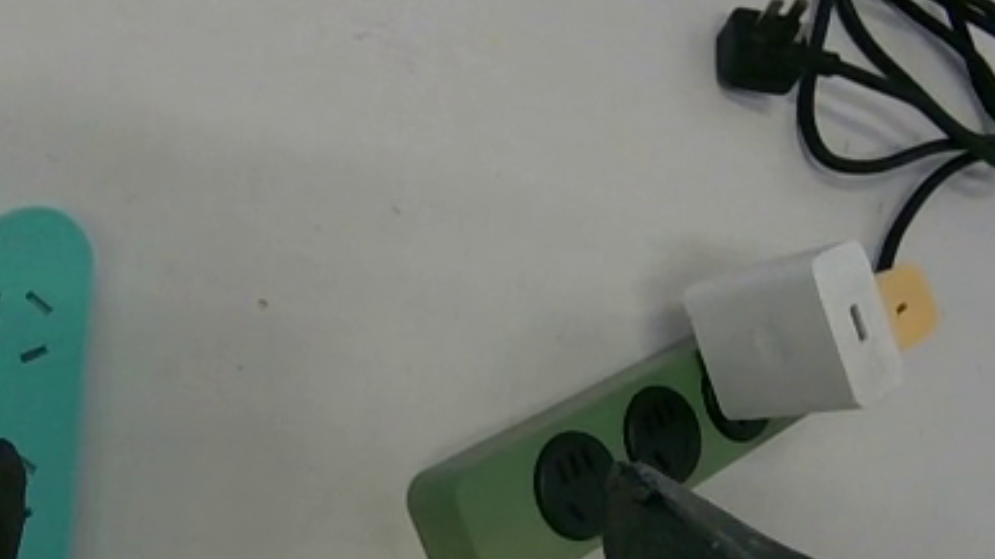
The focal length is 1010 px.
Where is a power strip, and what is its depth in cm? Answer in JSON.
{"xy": [506, 513], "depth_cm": 32.6}
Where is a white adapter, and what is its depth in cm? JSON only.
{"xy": [795, 328], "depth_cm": 33.9}
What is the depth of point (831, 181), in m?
0.486
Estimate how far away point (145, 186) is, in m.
0.316
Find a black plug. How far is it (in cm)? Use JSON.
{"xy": [759, 50], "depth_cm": 44.1}
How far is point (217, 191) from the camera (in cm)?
32.8
